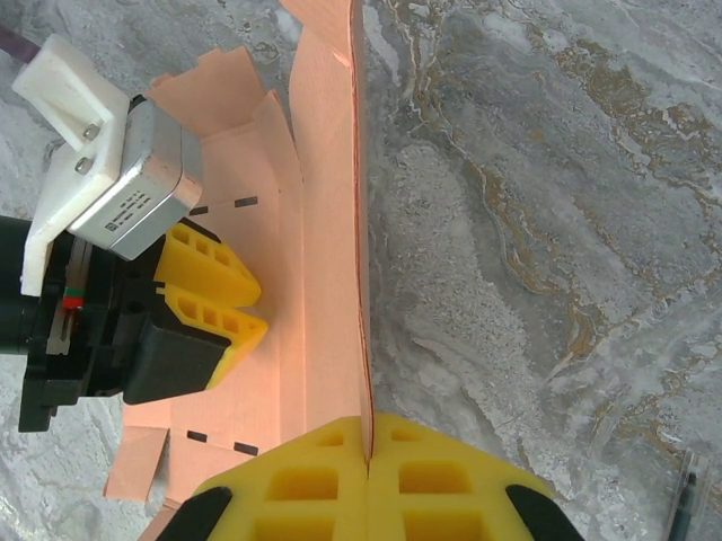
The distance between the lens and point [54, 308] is 15.8 centimetres.
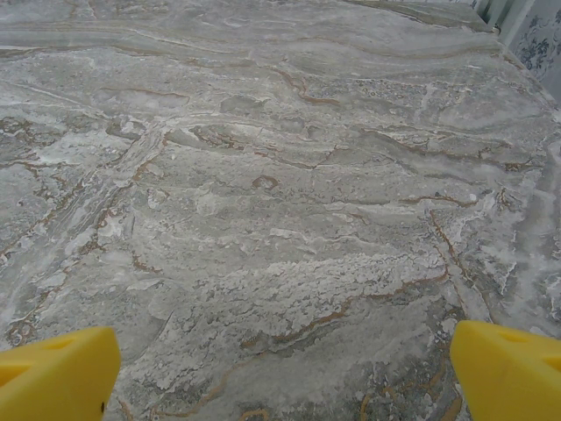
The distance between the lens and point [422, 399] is 13.7 centimetres.
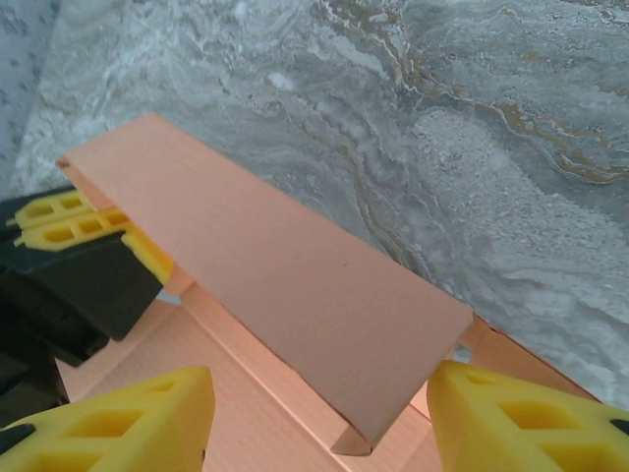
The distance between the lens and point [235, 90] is 37.0 centimetres.
